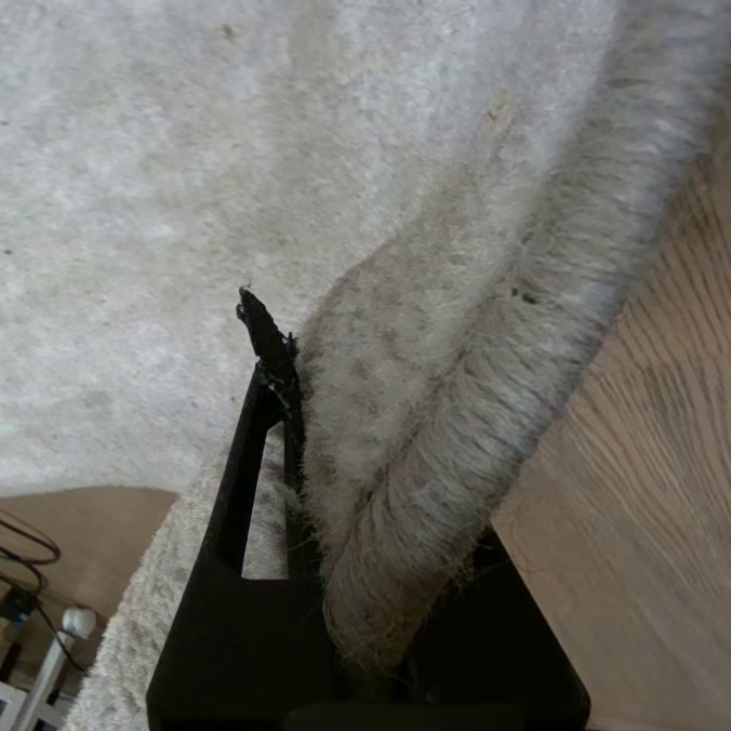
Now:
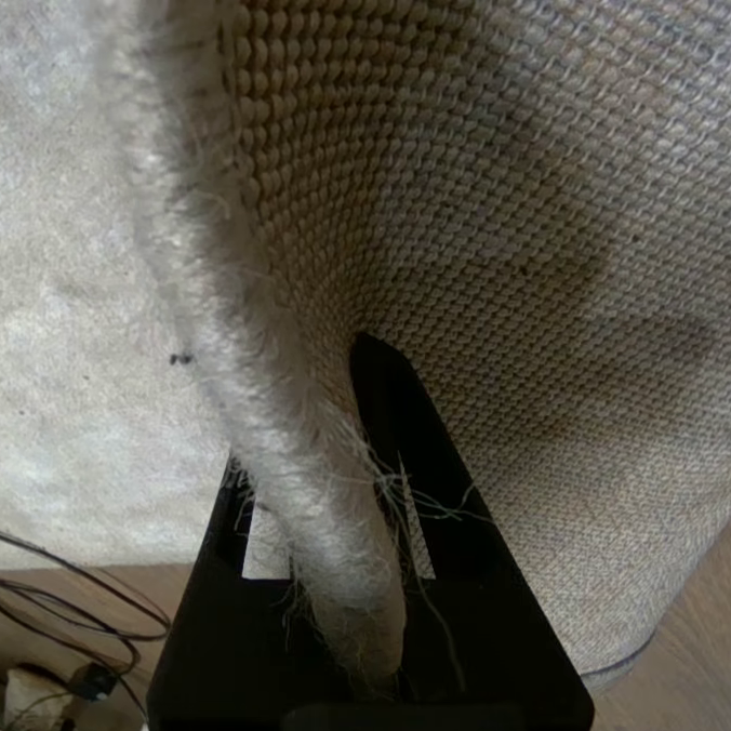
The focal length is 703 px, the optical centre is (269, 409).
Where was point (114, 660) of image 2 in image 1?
[25, 583]
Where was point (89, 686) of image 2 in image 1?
[11, 608]
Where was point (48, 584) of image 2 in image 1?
out of view
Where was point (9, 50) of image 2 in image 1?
out of view
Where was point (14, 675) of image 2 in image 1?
out of view
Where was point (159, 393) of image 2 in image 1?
out of view
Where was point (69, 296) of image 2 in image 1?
out of view
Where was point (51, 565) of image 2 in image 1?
out of view
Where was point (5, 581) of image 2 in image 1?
out of view
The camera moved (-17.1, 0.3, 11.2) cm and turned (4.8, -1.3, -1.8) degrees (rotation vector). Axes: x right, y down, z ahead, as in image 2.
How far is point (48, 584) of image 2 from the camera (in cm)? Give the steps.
Same point in image 1: out of view, so can't triangulate
Depth ≈ 98.9 cm
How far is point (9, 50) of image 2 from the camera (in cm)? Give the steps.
Same point in image 1: out of view, so can't triangulate
Depth ≈ 32.0 cm
